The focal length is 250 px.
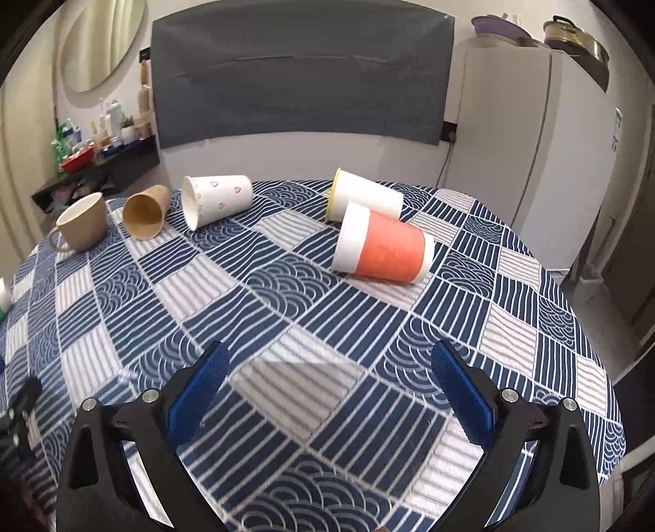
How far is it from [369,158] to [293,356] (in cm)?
90.0

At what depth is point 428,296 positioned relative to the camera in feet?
0.79

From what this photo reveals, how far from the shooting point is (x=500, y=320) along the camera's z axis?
0.715 feet

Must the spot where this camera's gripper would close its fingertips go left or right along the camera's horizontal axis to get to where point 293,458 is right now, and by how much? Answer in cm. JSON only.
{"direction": "left", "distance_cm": 2.2}

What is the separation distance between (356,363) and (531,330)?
0.678 feet

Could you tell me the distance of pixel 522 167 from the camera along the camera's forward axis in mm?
510

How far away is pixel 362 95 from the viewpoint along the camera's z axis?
28.90 inches

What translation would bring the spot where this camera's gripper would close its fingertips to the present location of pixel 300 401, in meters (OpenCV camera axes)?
(-0.019, 0.054, 0.030)

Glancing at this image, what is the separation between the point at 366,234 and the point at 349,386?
126 millimetres

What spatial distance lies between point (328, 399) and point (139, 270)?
0.26m

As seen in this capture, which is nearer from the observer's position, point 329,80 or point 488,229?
point 488,229

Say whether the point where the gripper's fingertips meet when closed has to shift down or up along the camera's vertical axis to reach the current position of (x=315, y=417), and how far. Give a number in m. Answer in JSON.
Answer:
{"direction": "down", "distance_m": 0.062}

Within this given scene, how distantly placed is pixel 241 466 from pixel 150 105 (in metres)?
1.16

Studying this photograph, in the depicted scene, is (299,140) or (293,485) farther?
(299,140)

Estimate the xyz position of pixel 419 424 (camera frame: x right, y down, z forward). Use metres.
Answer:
(0.066, 0.108, 0.146)

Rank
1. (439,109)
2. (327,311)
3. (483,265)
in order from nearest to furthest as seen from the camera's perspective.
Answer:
(327,311), (483,265), (439,109)

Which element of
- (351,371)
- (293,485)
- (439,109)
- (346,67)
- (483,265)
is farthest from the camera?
(439,109)

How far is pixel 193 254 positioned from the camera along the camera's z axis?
27.4 centimetres

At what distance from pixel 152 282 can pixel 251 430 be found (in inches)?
7.83

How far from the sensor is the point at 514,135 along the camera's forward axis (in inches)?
20.09

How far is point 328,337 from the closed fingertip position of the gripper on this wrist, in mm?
75

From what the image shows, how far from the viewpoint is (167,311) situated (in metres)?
0.21

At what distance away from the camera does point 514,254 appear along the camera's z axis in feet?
1.01

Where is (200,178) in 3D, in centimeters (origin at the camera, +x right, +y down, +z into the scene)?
(-16.1, -12.1, 28.0)

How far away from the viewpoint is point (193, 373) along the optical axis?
0.260ft

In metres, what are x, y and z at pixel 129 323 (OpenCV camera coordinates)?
(-0.195, 0.050, 0.191)

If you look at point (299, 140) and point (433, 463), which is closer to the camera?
point (433, 463)
